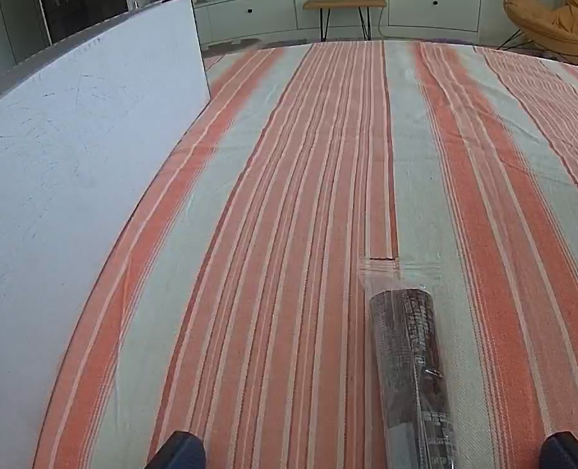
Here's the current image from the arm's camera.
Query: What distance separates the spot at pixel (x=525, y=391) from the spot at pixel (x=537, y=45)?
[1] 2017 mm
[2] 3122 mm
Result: [1] 2017 mm
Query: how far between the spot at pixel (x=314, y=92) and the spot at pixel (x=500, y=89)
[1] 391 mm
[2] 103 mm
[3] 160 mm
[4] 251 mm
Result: [3] 160 mm
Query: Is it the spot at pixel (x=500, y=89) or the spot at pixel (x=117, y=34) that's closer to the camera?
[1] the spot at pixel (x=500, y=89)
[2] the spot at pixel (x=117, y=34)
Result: [2] the spot at pixel (x=117, y=34)
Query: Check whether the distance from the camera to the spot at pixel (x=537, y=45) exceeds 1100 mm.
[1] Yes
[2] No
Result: [1] Yes
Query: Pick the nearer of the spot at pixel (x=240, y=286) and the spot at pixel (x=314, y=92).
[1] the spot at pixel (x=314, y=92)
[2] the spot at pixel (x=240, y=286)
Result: [2] the spot at pixel (x=240, y=286)
